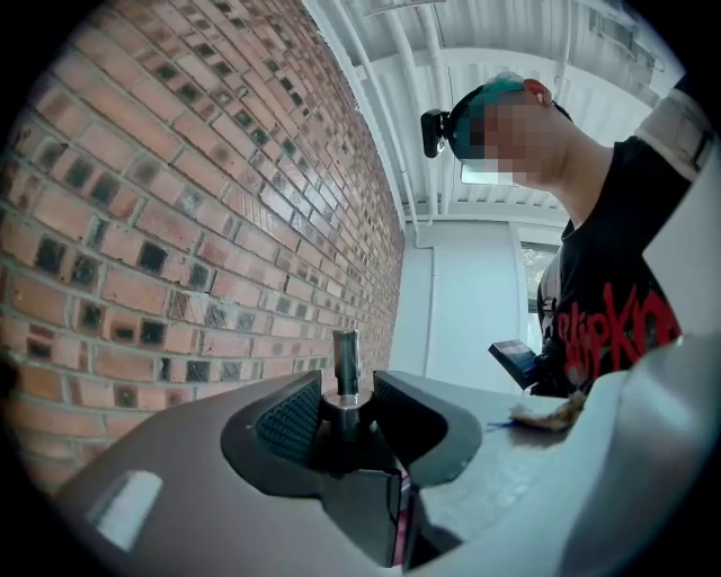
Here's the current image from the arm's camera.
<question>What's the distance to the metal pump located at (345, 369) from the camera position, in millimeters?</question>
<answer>93 mm</answer>
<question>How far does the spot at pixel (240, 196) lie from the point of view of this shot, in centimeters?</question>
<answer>31.5 cm</answer>
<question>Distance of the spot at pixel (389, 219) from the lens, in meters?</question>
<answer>1.433 m</answer>
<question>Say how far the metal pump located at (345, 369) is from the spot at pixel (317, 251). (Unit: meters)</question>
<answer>0.552 m</answer>
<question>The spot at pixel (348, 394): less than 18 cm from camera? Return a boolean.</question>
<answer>True</answer>
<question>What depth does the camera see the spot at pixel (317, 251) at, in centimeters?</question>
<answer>59.5 cm</answer>
